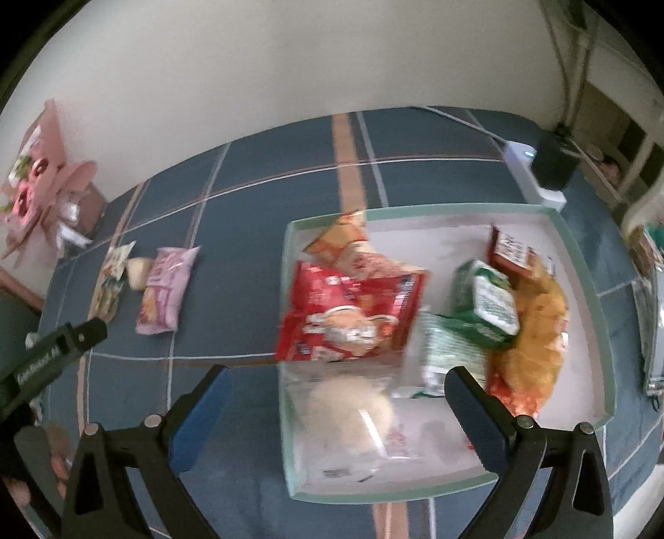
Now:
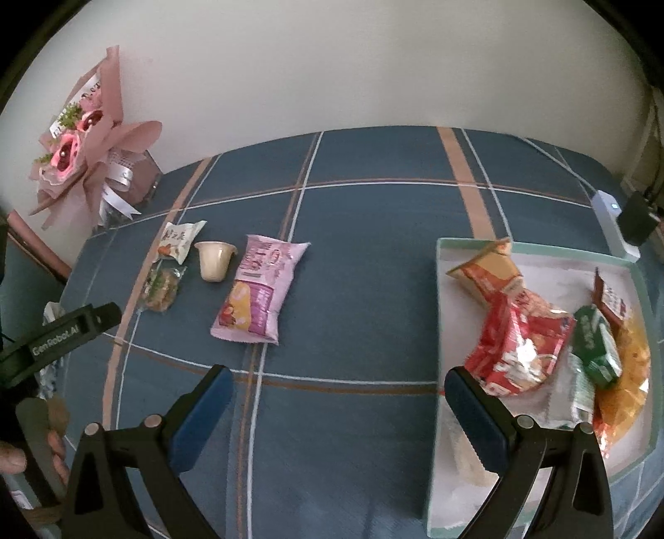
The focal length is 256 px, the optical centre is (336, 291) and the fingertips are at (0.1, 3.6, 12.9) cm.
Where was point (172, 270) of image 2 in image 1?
[113, 286]
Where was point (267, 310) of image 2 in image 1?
[166, 305]
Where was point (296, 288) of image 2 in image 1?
[193, 285]
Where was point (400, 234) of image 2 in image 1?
[274, 224]
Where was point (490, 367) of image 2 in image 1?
[302, 331]
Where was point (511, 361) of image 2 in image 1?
[321, 323]
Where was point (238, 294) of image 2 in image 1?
[146, 297]
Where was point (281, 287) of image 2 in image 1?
[179, 286]
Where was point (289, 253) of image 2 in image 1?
[182, 257]
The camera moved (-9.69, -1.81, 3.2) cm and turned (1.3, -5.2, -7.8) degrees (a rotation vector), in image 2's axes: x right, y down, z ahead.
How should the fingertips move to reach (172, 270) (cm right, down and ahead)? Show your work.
Match in image 1: (113, 286)
Lens distortion: too large to triangulate
Depth by eye ≈ 25.8 cm
Right of the camera ≈ -19.4 cm
Down from the camera ≈ -2.5 cm
From the fingertips = (right, down, depth) - fingertips = (-19.4, -2.5, 25.8) - (0.1, 3.6, 12.9) = (-19.5, -6.1, 12.9) cm
Is that point where the fingertips would close? no
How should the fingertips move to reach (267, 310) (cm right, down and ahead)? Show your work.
Match in image 1: (166, 305)
Lens distortion: too large to triangulate
Depth by eye ≈ 19.8 cm
Right of the camera ≈ -5.5 cm
Down from the camera ≈ 1.5 cm
From the fingertips = (right, down, depth) - fingertips = (-5.5, 1.5, 19.8) - (0.1, 3.6, 12.9) = (-5.6, -2.1, 6.9) cm
Is that point where the fingertips would close? no
